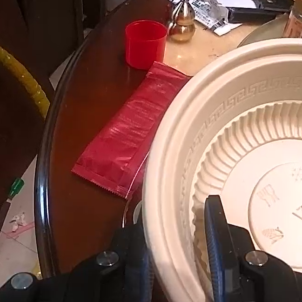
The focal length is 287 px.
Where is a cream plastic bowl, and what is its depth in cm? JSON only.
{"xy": [301, 150], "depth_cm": 14.4}
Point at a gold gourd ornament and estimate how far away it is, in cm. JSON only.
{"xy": [182, 19], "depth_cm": 37.7}
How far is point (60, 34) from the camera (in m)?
1.27
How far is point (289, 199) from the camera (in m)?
0.13
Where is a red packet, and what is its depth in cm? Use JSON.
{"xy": [124, 131], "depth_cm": 26.2}
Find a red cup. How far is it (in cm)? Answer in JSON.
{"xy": [144, 42], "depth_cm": 32.5}
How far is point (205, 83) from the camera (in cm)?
11.3
